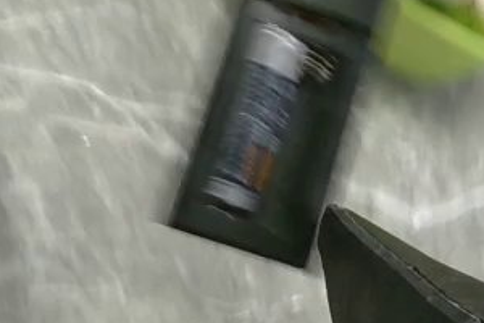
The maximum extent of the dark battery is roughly 5 centimeters.
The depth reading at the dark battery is 15 centimeters.
